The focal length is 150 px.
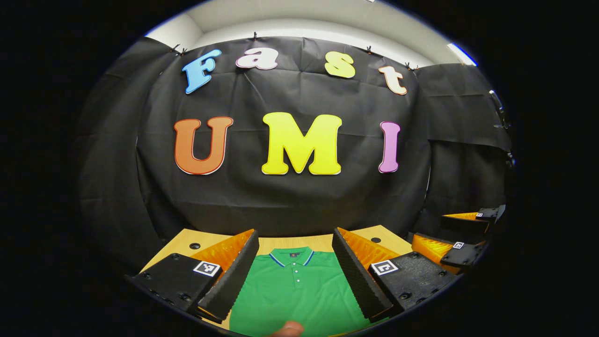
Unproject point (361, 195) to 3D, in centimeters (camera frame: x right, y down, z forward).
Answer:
(30.2, 13.1, 66.3)

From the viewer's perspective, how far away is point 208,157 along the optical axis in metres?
0.58

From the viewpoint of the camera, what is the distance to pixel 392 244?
1.656 feet

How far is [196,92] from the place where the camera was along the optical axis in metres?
0.55

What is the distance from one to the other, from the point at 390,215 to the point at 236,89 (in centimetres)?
110.2

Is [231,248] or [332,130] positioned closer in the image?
[231,248]

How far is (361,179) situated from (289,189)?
340 mm

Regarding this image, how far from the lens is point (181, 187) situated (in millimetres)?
566

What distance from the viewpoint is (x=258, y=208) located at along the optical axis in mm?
622

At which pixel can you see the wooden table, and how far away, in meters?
(185, 243), 0.437 meters

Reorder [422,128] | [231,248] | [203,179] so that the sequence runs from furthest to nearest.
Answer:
[422,128]
[203,179]
[231,248]

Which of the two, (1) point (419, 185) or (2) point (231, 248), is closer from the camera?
(2) point (231, 248)

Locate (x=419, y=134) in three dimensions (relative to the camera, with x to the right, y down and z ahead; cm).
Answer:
(76.4, -26.4, 69.2)

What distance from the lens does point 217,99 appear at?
0.57 m

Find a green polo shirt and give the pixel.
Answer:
[295,290]

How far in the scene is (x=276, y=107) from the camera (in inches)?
24.32

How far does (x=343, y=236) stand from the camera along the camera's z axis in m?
0.13

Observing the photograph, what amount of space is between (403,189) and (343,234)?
779mm

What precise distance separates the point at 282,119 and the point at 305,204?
435 millimetres
